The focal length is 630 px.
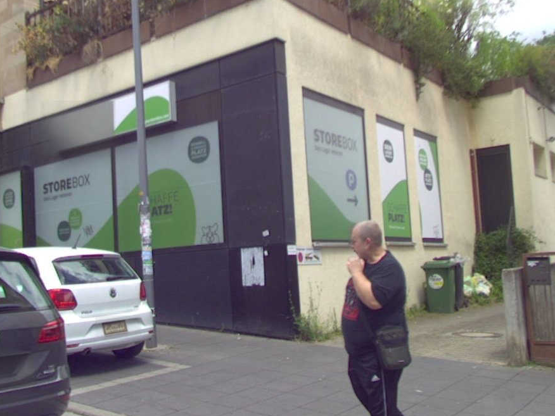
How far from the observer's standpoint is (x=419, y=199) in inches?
573

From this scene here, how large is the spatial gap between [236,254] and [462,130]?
9637 millimetres

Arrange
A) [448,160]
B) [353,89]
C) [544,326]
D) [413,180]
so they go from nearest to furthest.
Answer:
1. [544,326]
2. [353,89]
3. [413,180]
4. [448,160]

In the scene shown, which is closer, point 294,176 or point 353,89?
point 294,176

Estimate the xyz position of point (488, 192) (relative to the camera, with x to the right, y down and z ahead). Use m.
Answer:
(5.62, -0.40, 18.12)

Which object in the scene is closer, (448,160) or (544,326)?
(544,326)

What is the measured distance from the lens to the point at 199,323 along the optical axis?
10.7m

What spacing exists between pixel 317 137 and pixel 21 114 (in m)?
7.33

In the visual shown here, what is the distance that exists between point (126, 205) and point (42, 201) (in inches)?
108

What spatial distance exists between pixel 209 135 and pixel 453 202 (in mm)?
7967

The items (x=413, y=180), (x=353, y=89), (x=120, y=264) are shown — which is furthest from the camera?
(x=413, y=180)

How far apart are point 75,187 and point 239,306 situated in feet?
15.6

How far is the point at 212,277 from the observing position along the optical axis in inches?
416

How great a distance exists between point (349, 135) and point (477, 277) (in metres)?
6.25

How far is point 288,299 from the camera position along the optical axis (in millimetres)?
9780

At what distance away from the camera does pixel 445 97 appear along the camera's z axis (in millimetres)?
16869

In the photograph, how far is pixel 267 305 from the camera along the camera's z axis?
9940 mm

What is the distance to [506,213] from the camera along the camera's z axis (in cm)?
1788

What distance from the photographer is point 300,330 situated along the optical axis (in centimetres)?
977

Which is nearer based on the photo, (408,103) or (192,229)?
(192,229)

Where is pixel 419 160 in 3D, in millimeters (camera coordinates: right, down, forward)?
(3152, -1034, 14959)

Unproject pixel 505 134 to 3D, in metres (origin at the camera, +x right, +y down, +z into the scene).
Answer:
(6.00, -1.89, 17.93)

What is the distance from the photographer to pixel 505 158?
1794 centimetres
